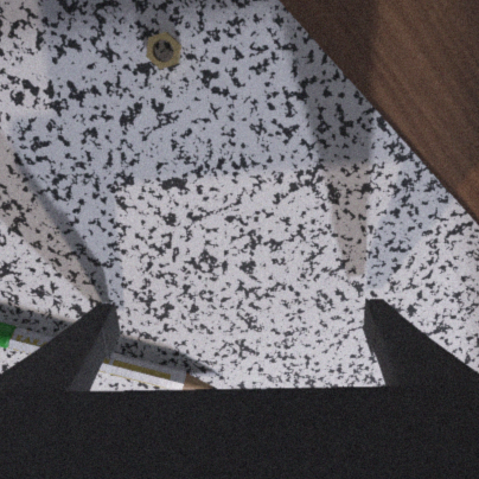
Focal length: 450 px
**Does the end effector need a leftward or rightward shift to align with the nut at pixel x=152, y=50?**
Left

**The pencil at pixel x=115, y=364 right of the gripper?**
No

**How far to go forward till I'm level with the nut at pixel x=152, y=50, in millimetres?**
6 mm

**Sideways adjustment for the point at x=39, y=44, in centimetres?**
6.1 cm left

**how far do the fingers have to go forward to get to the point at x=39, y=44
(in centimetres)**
0.9 cm

